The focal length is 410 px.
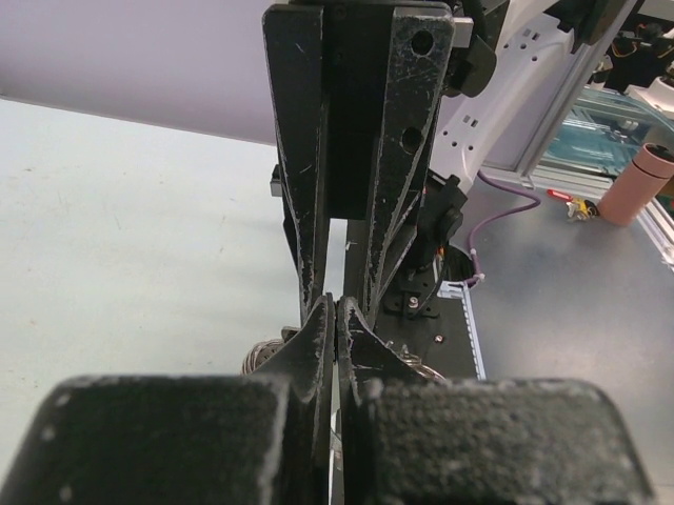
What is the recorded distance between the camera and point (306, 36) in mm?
148

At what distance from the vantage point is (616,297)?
603 millimetres

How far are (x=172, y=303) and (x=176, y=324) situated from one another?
0.098 ft

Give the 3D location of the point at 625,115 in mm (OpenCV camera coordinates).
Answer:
(786, -388, 1125)

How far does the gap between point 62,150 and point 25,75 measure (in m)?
0.242

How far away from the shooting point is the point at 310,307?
16.5cm

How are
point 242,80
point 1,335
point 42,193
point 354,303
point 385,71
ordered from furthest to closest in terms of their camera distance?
1. point 242,80
2. point 42,193
3. point 1,335
4. point 385,71
5. point 354,303

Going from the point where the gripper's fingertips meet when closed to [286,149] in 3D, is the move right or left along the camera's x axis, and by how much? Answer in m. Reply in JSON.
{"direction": "left", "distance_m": 0.019}

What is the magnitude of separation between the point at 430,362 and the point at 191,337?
26.6 centimetres

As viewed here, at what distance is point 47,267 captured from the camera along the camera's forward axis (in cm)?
47.0

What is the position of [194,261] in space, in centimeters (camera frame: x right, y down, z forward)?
(-18.3, 0.7, 51.5)

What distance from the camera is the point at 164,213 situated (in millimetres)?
565

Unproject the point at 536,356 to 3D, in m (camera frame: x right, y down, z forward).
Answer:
(0.240, 0.123, 0.501)

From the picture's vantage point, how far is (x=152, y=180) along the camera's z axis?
0.610 meters

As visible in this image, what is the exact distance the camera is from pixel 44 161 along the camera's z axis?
0.599 m

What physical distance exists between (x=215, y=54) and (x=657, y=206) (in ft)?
2.901

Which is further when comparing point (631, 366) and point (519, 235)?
point (519, 235)

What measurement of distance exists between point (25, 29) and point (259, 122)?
403 mm

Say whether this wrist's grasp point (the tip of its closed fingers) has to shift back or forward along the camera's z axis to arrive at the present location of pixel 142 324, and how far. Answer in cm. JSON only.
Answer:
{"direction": "forward", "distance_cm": 29.1}

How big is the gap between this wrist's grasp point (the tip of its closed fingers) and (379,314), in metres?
0.363

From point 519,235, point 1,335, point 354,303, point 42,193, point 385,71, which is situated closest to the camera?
point 354,303

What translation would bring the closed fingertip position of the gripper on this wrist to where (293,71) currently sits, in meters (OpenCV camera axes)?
(-0.016, -0.087, 0.004)

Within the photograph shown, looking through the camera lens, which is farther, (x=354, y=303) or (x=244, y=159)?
(x=244, y=159)

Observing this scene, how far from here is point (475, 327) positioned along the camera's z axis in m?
0.517

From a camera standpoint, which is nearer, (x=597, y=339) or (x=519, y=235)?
(x=597, y=339)

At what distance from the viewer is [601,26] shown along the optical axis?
43.0 centimetres

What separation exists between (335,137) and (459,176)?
1.013ft
